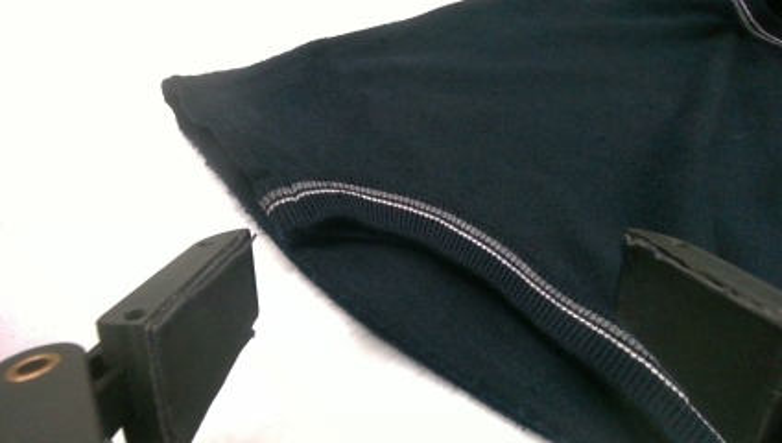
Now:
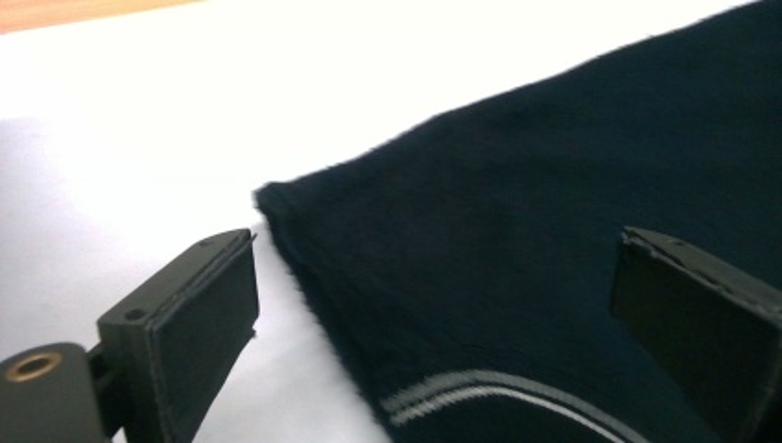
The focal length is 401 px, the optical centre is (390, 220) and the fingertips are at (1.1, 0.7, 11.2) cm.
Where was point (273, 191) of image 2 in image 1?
[180, 82]
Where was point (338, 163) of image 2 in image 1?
[234, 68]
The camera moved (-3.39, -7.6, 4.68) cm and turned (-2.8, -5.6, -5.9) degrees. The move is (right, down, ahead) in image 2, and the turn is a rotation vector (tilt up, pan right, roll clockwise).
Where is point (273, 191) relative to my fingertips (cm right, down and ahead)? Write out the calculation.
In image 1: (180, 82)
Lens distortion: small
Corrected for the turn = (180, 82) rotated by (2.8, 5.6, 5.9) degrees = (240, 48)
Shift in y = 48 - 191 = -143 px
Pixels from centre = 48 - 220 = -172 px
Depth = (focal length × move down - pixels from centre × move ahead) / shift = (401 × (-7.6) - (-172) × 4.68) / (-143) = (-3047.6 - (-804.96)) / (-143) = -2242.64 / (-143) = 15.7 cm
Right of the camera = (x - centre x) × depth / focal length = (273 - 390) × 15.7 / 401 = -4.6 cm
Down from the camera = (y - centre y) × depth / focal length = (191 - 220) × 15.7 / 401 = -1.1 cm
Offset = (right, down, depth) - fingertips = (-4.6, -1.1, 15.7) - (1.1, 0.7, 11.2) = (-5.7, -1.8, 4.5) cm
Is that point where the fingertips would close? no
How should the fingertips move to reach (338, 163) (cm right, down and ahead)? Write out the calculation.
In image 1: (234, 68)
Lens distortion: small
Corrected for the turn = (234, 68) rotated by (2.8, 5.6, 5.9) degrees = (292, 37)
Shift in y = 37 - 163 = -126 px
Pixels from centre = 37 - 220 = -183 px
Depth = (focal length × move down - pixels from centre × move ahead) / shift = (401 × (-7.6) - (-183) × 4.68) / (-126) = (-3047.6 - (-856.44)) / (-126) = -2191.16 / (-126) = 17.4 cm
Right of the camera = (x - centre x) × depth / focal length = (338 - 390) × 17.4 / 401 = -2.3 cm
Down from the camera = (y - centre y) × depth / focal length = (163 - 220) × 17.4 / 401 = -2.5 cm
Offset = (right, down, depth) - fingertips = (-2.3, -2.5, 17.4) - (1.1, 0.7, 11.2) = (-3.4, -3.2, 6.2) cm
Is that point where the fingertips would close? no
